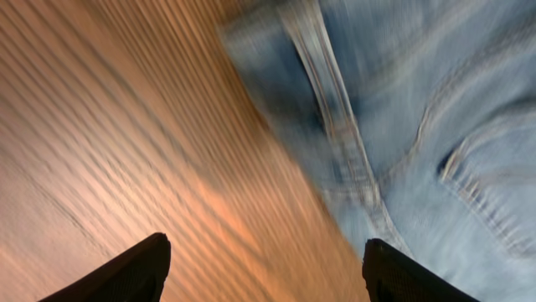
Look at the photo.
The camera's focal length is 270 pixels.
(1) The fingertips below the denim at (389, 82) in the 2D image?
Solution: Yes.
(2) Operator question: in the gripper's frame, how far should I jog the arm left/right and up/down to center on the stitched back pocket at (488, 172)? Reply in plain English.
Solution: To line the gripper up with the stitched back pocket at (488, 172) in its own frame, it should move 6.2 in right and 1.0 in down.
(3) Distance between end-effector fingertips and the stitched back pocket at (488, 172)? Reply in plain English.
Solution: The stitched back pocket at (488, 172) sits 7.4 in from the gripper's fingertips.
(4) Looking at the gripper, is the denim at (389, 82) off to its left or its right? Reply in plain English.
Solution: To center on the denim at (389, 82), the arm must translate right.
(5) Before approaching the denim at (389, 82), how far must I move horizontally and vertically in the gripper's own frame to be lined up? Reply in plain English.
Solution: To center the denim at (389, 82) on the tool axis, the gripper moves 2.9 in right and 1.5 in up.
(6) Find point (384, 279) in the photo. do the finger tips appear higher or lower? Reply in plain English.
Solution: The finger tips are higher in the photo.
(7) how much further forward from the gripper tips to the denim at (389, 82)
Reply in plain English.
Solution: The denim at (389, 82) lies ahead of the gripper tips, along the gripper axis, by 3.6 in.
